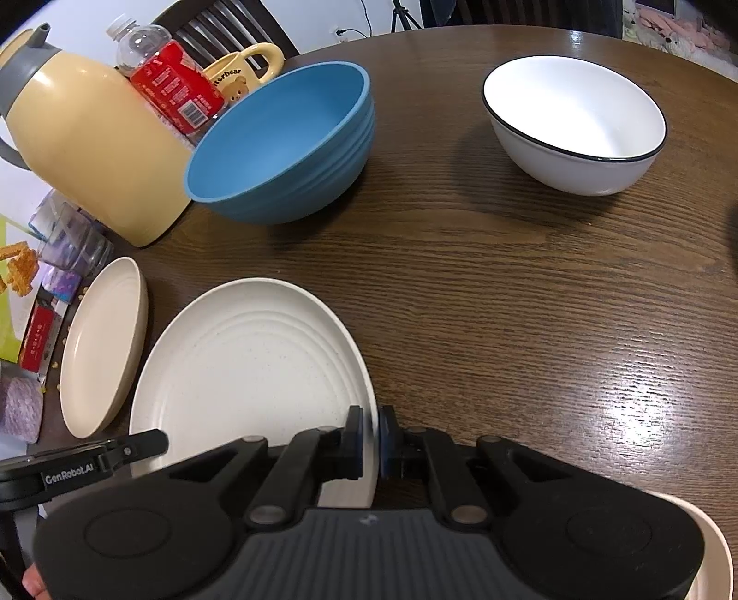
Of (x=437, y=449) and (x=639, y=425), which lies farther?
(x=639, y=425)

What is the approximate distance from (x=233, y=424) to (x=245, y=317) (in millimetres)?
65

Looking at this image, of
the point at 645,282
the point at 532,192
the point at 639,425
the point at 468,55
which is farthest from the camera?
the point at 468,55

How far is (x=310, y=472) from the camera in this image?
7.5 centimetres

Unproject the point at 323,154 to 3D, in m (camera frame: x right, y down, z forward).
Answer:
(-0.028, -0.106, 0.183)

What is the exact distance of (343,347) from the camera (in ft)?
0.539

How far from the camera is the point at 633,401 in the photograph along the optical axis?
0.452ft

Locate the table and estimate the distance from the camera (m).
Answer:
[507, 300], 0.181 m

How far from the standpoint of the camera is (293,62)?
413mm

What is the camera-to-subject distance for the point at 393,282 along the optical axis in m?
0.209

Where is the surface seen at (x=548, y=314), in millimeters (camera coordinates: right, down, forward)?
(98, -10, 170)

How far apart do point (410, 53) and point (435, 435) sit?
431mm

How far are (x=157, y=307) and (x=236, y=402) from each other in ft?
0.579

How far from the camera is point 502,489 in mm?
66

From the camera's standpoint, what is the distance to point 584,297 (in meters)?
0.165

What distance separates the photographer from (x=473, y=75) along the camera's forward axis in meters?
0.262

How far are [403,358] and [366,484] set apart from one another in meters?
0.076

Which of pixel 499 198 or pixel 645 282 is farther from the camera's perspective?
pixel 499 198
